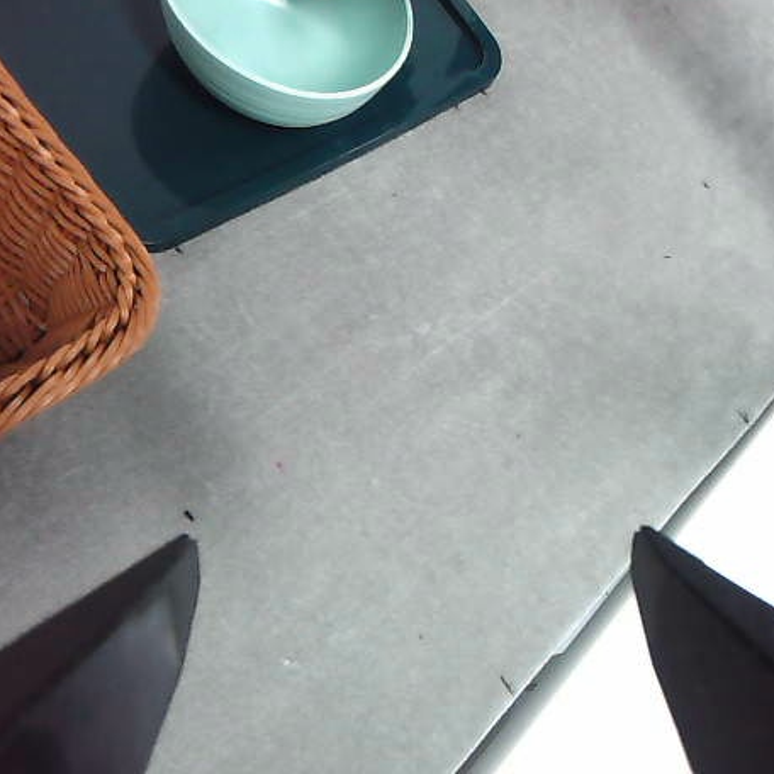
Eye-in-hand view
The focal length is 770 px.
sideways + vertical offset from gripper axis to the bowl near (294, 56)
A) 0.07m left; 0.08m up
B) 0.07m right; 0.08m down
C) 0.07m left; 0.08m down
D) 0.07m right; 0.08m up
A
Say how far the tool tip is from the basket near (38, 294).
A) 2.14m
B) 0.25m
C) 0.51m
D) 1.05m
B
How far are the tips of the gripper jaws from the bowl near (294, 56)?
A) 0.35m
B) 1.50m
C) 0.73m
A
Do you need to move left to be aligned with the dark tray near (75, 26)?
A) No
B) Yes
B
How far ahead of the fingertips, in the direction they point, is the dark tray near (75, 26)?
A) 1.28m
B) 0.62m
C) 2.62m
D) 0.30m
D
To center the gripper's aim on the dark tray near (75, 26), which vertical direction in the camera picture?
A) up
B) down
A
